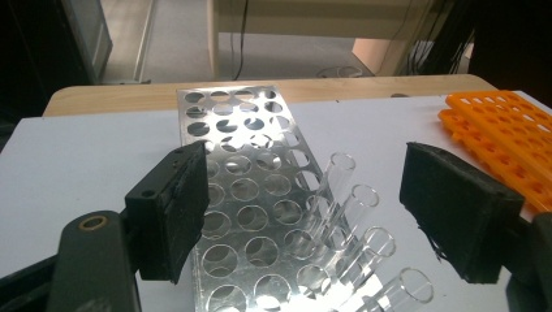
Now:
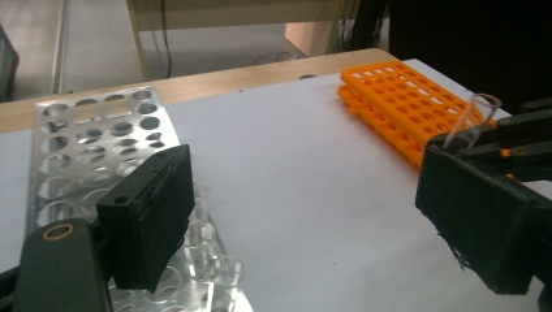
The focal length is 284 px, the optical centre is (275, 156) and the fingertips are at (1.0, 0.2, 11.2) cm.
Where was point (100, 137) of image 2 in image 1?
[237, 128]
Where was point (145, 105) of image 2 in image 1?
[272, 104]
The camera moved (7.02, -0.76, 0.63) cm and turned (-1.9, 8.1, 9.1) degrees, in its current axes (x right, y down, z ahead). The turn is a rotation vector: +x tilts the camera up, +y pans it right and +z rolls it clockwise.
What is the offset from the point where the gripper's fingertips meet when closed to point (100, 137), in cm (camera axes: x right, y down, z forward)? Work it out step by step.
In image 1: (237, 128)
Lens distortion: small
With the camera's turn undone = (237, 128) rotated by (1.9, -8.1, -9.1) degrees = (190, 127)
Shift in x = 190 - 100 = 90 px
Pixels from centre = 190 - 275 = -85 px
Depth = (focal length * move right - pixels from centre * move ahead) / shift = (284 * 7.02 - (-85) * 0.63) / 90 = (1993.68 - (-53.55)) / 90 = 2047.23 / 90 = 22.7 cm
Right of the camera = (x - centre x) * depth / focal length = (100 - 275) * 22.7 / 284 = -14.0 cm
Down from the camera = (y - centre y) * depth / focal length = (137 - 156) * 22.7 / 284 = -1.5 cm
From the fingertips = (right, down, depth) - fingertips = (-14.0, -1.5, 22.7) - (1.0, 0.2, 11.2) = (-15.0, -1.7, 11.5) cm
Between the fingers? no
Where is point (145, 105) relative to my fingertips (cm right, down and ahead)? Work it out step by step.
In image 1: (272, 104)
Lens distortion: small
With the camera's turn undone = (272, 104) rotated by (1.9, -8.1, -9.1) degrees = (222, 98)
Shift in x = 222 - 145 = 77 px
Pixels from centre = 222 - 275 = -53 px
Depth = (focal length * move right - pixels from centre * move ahead) / shift = (284 * 7.02 - (-53) * 0.63) / 77 = (1993.68 - (-33.39)) / 77 = 2027.07 / 77 = 26.3 cm
Right of the camera ~ -12.2 cm
Down from the camera ~ -4.7 cm
From the fingertips = (right, down, depth) - fingertips = (-12.2, -4.7, 26.3) - (1.0, 0.2, 11.2) = (-13.2, -4.9, 15.1) cm
Between the fingers? no
